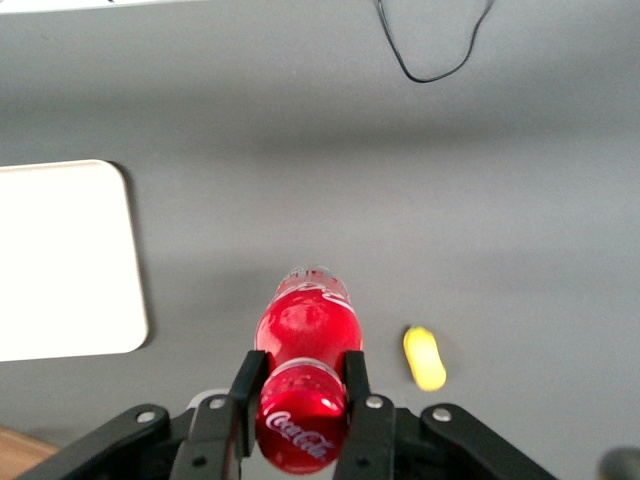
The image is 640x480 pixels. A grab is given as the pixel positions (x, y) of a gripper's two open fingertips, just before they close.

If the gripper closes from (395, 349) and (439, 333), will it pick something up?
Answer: Yes

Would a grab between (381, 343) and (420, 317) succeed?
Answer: No

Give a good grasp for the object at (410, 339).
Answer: [[400, 362], [443, 349]]

